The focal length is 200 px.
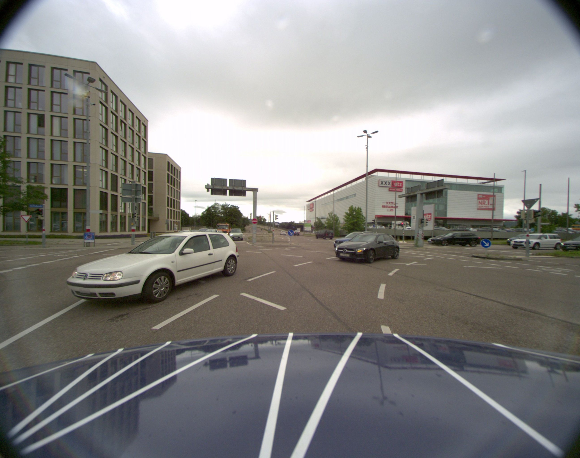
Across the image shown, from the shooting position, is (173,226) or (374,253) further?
(173,226)

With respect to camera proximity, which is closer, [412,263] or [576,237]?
[412,263]

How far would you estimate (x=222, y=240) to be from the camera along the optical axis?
6.58 metres

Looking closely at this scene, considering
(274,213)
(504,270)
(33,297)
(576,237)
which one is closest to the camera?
(33,297)

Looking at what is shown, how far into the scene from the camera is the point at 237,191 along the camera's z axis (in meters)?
21.8

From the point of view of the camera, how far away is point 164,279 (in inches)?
177

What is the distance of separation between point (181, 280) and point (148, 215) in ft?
174

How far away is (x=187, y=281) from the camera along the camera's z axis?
16.1 ft

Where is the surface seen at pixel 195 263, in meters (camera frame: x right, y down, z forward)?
(-2.42, 0.82, 5.12)

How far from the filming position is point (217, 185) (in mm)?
21379

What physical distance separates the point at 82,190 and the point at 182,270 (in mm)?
39717

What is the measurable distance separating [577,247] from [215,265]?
29.0 metres

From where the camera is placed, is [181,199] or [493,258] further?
[181,199]

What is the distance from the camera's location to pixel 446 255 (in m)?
14.9

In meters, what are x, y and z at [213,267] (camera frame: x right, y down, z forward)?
(-2.18, 1.01, 5.73)

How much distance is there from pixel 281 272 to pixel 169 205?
65831mm

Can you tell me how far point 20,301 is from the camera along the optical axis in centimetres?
467

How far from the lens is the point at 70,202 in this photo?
3040 centimetres

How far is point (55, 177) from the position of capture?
30.1 m

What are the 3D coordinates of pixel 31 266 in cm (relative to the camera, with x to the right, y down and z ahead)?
(-1126, 151, 882)

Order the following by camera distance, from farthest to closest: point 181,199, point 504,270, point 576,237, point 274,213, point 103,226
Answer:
1. point 181,199
2. point 576,237
3. point 103,226
4. point 274,213
5. point 504,270

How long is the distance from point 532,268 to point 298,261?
1171 cm

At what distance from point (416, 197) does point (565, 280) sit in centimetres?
1640
